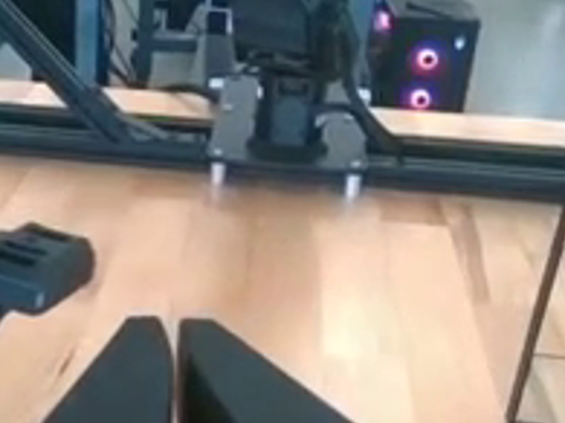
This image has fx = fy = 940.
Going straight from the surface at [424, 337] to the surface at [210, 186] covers 9.4 inches.
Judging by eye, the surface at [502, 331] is 24.5 inches from the camera.
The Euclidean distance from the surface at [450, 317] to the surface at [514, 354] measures 1.9 inches.
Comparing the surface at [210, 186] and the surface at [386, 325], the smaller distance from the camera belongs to the surface at [386, 325].
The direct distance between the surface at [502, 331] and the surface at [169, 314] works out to 8.1 inches.
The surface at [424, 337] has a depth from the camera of 24.0 inches.
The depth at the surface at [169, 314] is 23.4 inches.
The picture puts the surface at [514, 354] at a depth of 23.8 inches.
